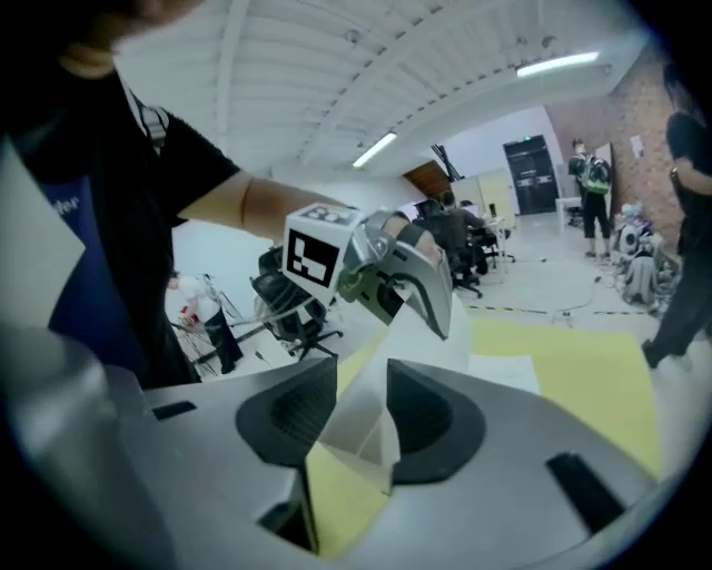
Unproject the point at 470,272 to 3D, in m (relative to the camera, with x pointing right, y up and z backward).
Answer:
(1.431, 0.107, -1.916)

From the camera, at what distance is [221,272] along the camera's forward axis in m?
2.474

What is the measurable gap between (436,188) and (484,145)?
2.628 meters

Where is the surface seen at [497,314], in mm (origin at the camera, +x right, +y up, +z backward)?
(1300, -316, -1283)

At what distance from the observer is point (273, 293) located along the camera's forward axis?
1.271 metres

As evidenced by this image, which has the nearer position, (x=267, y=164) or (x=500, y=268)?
(x=500, y=268)

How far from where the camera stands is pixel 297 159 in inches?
116.57

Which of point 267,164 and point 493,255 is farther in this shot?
point 267,164

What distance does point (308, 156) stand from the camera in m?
2.682

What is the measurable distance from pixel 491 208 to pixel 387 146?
2983 millimetres

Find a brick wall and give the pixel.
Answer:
[653, 167]

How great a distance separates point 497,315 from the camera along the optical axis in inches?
50.13

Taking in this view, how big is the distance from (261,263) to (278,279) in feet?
0.612

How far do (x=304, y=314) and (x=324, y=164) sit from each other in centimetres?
367.4

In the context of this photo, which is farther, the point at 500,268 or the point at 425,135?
the point at 425,135

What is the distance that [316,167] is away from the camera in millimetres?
3350

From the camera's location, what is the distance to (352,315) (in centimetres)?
246.3

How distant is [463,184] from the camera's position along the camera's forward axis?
4.428 metres
